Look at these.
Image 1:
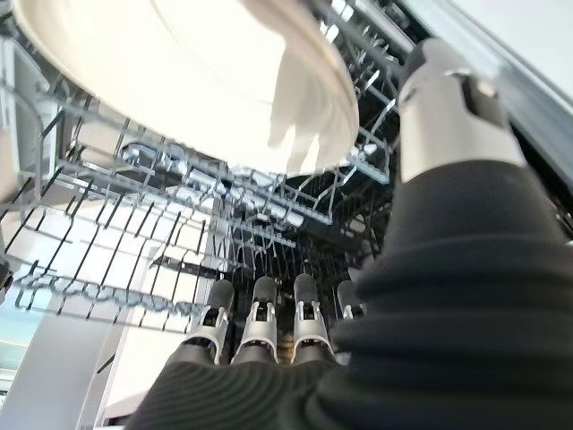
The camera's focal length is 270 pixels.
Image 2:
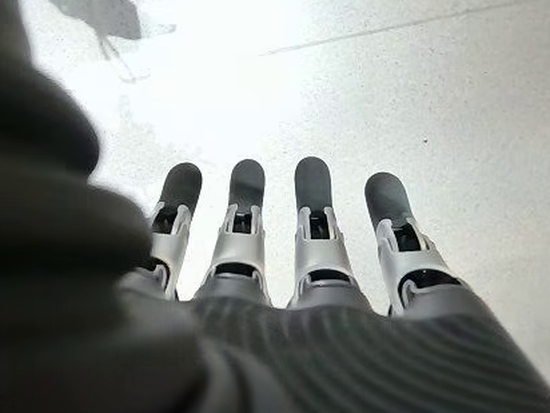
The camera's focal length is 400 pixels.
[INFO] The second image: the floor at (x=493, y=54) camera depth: 60 cm
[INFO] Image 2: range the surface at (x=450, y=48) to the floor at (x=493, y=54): 7 cm
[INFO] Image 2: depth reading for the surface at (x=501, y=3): 57 cm
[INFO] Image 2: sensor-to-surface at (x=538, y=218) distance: 75 cm
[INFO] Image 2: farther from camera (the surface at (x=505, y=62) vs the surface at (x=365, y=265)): the surface at (x=365, y=265)
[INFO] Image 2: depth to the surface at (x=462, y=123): 64 cm
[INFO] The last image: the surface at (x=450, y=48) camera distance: 59 cm
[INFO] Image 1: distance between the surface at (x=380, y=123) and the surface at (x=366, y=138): 2 cm
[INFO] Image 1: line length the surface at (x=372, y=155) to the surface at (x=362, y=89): 7 cm
